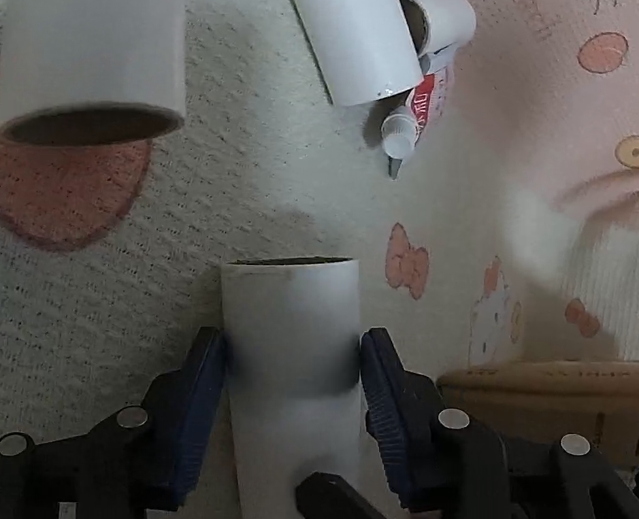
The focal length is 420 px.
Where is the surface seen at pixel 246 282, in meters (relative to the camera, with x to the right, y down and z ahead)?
(-0.020, 0.006, 0.114)

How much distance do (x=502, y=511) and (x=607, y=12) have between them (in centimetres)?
41.6

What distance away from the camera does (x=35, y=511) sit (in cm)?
5.4

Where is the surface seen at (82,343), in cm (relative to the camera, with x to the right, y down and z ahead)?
(-6.1, 2.3, 9.5)

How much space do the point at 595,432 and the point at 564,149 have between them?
371mm

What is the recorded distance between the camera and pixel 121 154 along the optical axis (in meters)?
0.102

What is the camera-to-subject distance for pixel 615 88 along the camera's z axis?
359mm

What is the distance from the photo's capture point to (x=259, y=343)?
115 millimetres

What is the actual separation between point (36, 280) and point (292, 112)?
0.370 ft

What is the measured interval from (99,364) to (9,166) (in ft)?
0.185

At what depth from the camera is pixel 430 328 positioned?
26.4cm

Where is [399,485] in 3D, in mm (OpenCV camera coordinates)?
(16, 45, 73)

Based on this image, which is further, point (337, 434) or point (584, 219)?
point (584, 219)

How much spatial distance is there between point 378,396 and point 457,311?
0.727 feet

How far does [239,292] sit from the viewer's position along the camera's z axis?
11.6 cm

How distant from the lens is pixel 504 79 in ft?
1.103

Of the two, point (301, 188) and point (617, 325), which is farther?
point (617, 325)

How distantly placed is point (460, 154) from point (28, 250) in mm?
307

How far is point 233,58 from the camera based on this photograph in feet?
0.434

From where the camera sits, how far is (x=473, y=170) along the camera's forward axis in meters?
0.344

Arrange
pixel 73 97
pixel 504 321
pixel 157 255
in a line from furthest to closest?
pixel 504 321 → pixel 157 255 → pixel 73 97

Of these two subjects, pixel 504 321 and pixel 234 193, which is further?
pixel 504 321

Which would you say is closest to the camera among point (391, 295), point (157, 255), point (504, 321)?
point (157, 255)
